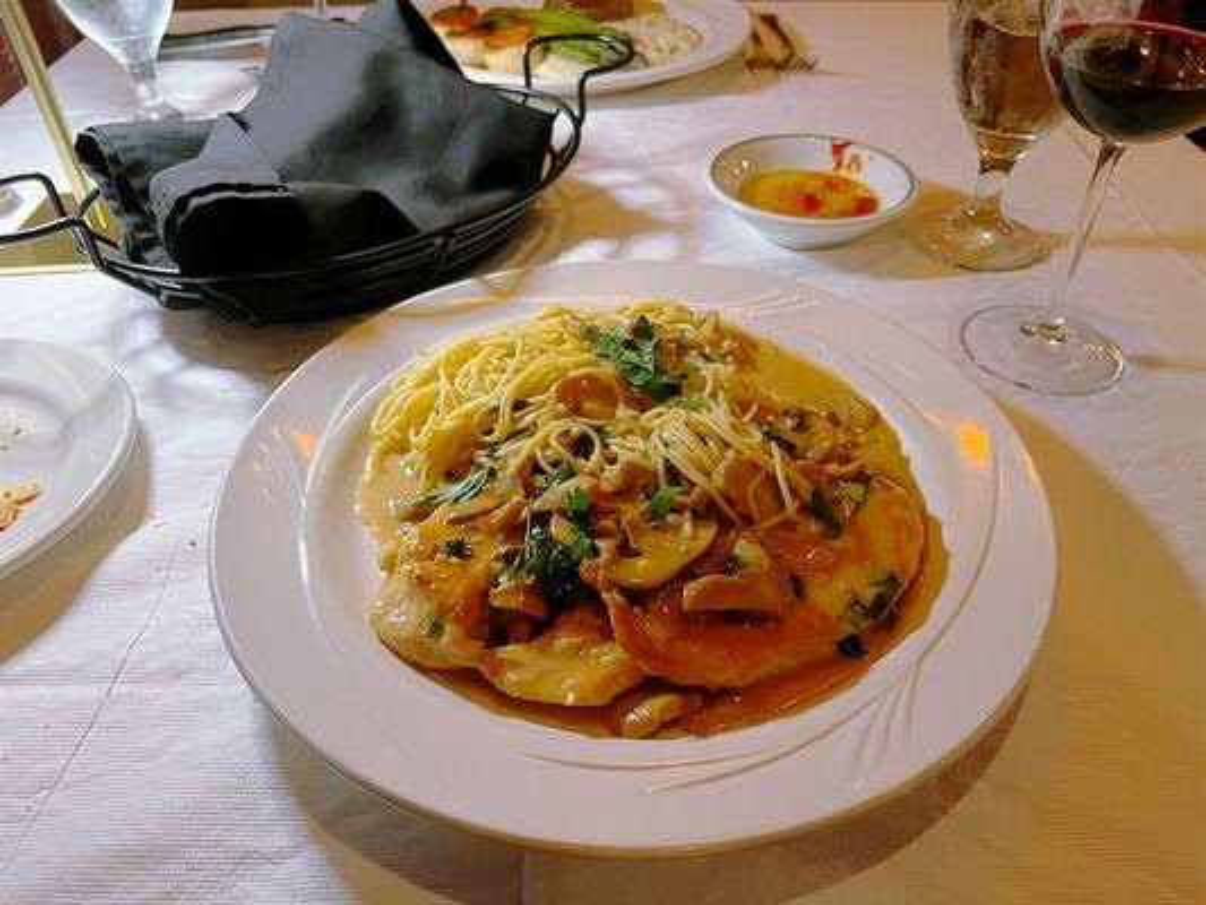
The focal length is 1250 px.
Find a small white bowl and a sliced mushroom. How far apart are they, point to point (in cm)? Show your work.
Small white bowl: at (811, 159), depth ≈ 68.2 cm
Sliced mushroom: at (657, 550), depth ≈ 42.4 cm
Gap in the image plane ≈ 21.5 cm
Depth gap = 68.2 − 42.4 = 25.8 cm
Straight-line distance = √(gap in the image plane² + depth gap²) = √(21.5² + 25.8²) = 33.6 cm
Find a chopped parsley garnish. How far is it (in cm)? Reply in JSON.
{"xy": [636, 358], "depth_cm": 50.7}
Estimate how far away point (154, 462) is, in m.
0.508
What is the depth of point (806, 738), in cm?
36.6
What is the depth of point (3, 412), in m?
0.509
